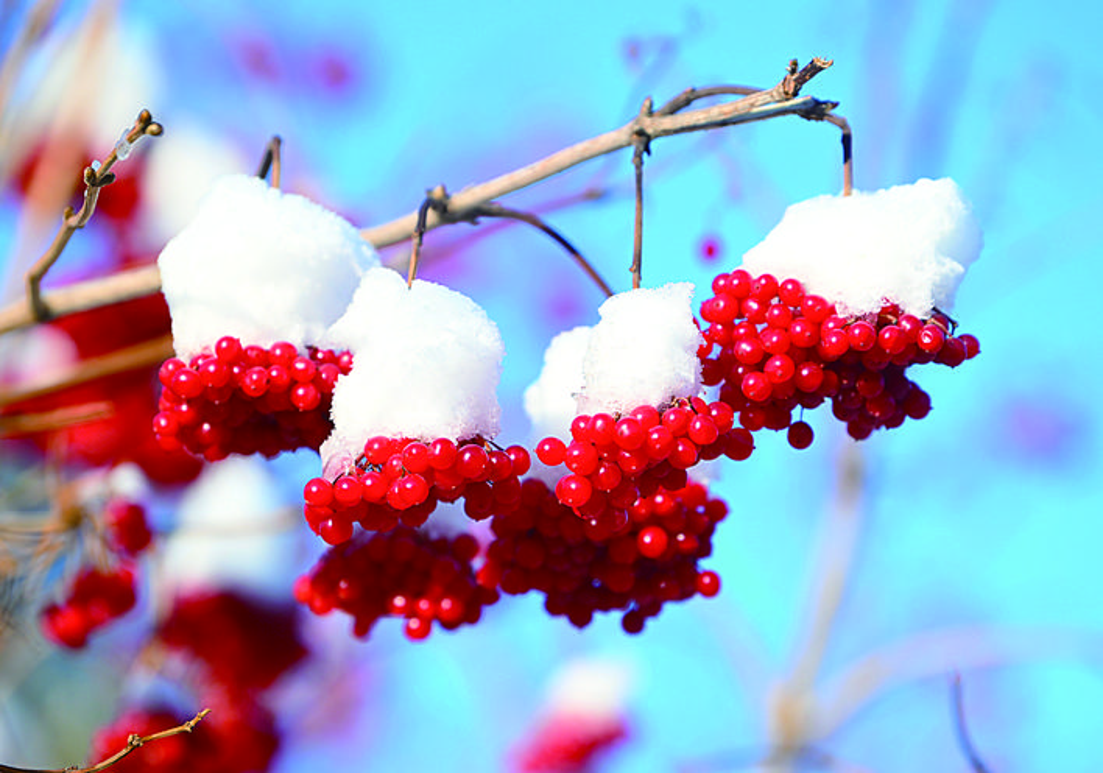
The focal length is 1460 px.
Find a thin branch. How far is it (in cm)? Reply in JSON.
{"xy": [627, 139], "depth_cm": 44.1}
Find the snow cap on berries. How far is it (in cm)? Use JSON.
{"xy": [874, 247], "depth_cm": 41.8}
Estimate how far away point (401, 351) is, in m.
0.400
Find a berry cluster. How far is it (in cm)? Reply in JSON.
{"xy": [817, 356], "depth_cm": 41.5}
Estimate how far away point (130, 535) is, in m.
0.606
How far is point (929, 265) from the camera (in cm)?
42.0
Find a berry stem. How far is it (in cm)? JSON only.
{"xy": [546, 229], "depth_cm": 47.6}
